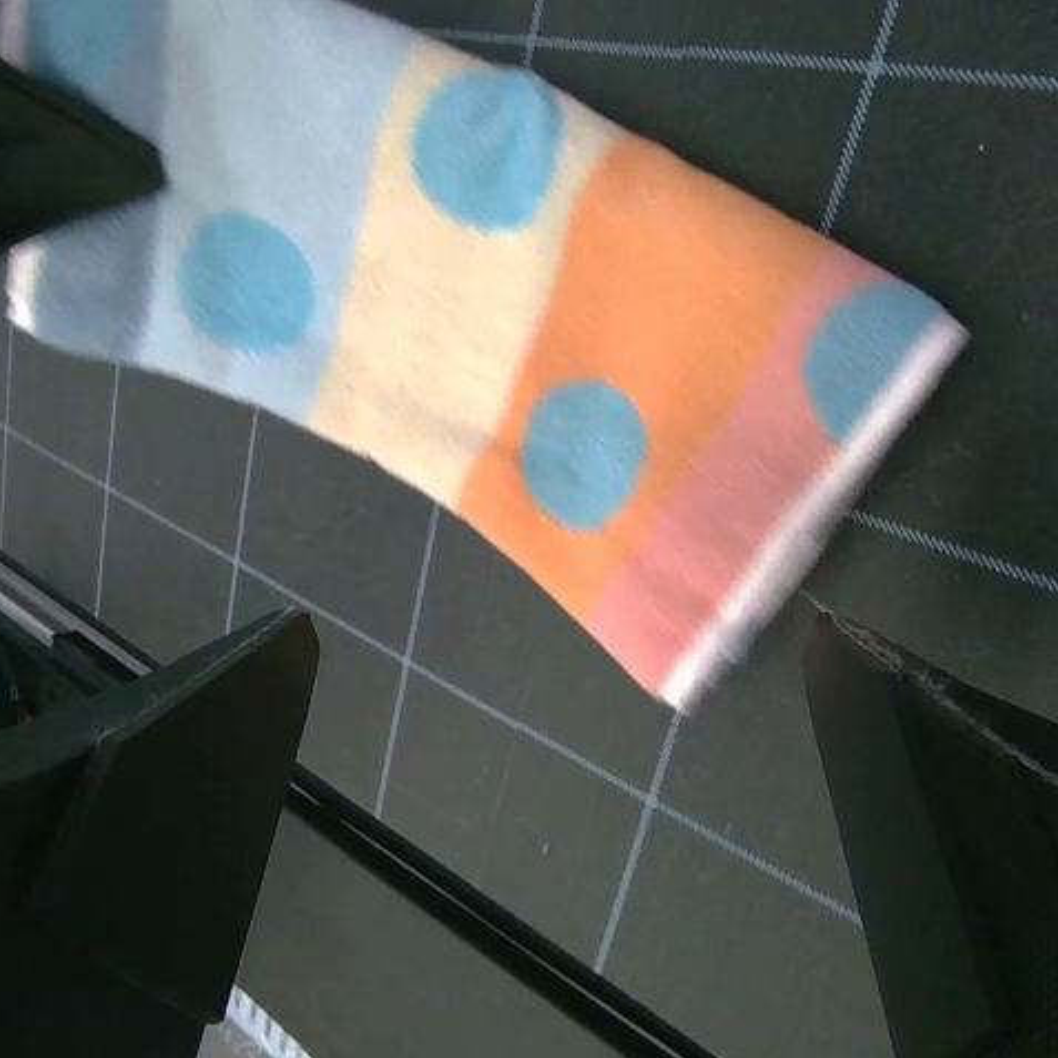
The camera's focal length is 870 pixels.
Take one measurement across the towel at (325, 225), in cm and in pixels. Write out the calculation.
True size ≈ 24.7 cm
Endpoints: (0, 37), (835, 521)
Size in pixels = sqrt((835 - 0)^2 + (521 - 37)^2) = 965 px
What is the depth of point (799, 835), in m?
0.250
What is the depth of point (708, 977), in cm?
27.3
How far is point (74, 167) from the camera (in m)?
0.231
